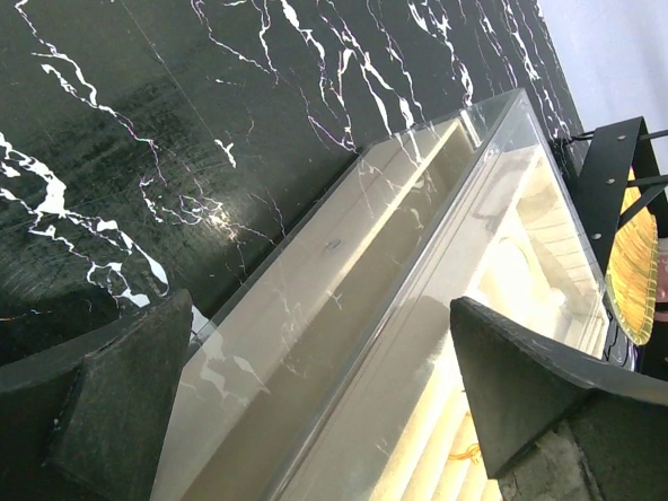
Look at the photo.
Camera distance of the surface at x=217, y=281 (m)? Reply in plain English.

The surface at x=217, y=281 sits 0.208 m from the camera.

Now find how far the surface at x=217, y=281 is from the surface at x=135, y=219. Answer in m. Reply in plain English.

From the surface at x=135, y=219 to the surface at x=217, y=281 it is 0.046 m.

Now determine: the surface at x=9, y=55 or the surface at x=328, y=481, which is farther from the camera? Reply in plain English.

In this photo, of the surface at x=9, y=55 and the surface at x=328, y=481, the more distant one is the surface at x=9, y=55.

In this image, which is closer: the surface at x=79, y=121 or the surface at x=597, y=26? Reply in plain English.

Of the two, the surface at x=79, y=121 and the surface at x=597, y=26, the one nearest the camera is the surface at x=79, y=121.

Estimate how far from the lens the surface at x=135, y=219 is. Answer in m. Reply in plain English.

The surface at x=135, y=219 appears at a camera distance of 0.184 m.

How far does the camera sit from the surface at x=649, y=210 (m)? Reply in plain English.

The scene depth at the surface at x=649, y=210 is 0.600 m.

